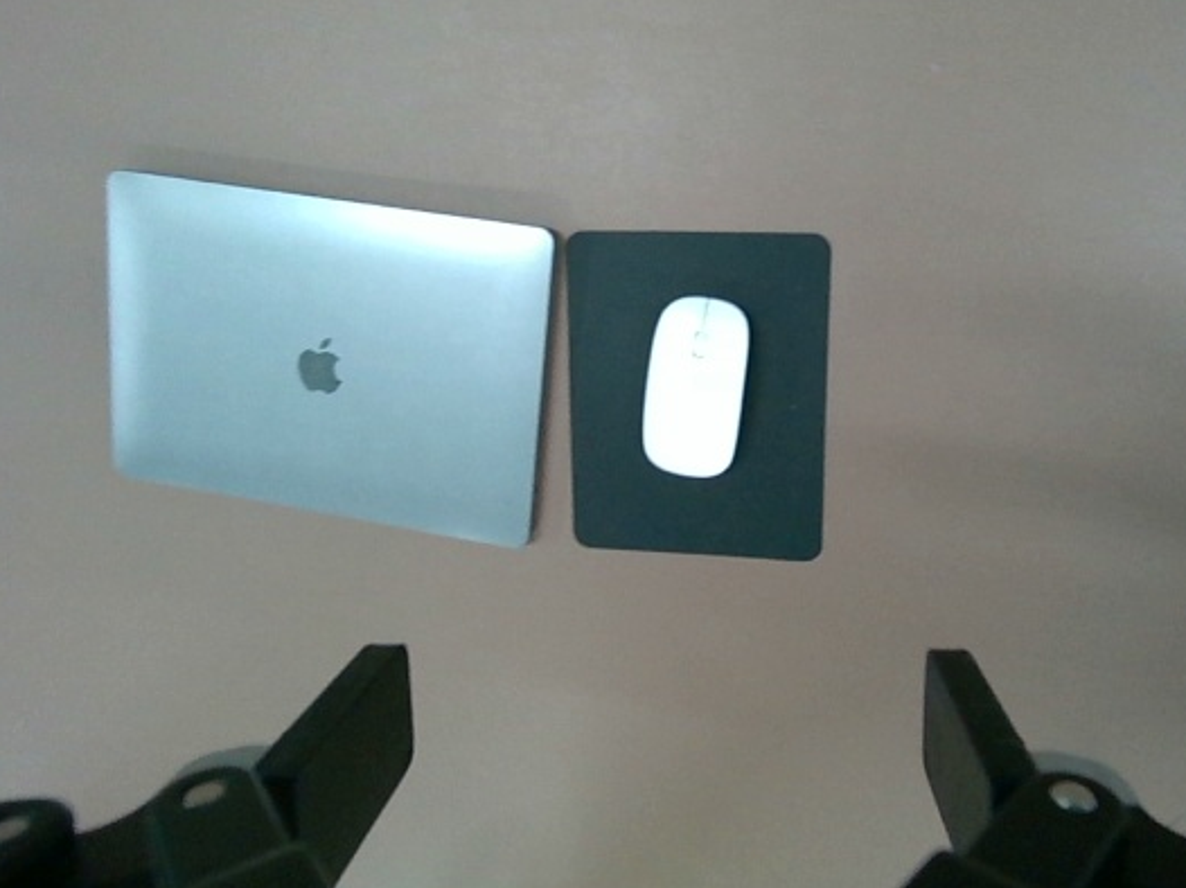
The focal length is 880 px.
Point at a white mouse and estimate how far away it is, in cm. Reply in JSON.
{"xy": [702, 332], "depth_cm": 52.0}
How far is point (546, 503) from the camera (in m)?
0.58
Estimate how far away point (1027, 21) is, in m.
0.49
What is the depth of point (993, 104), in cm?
49.9
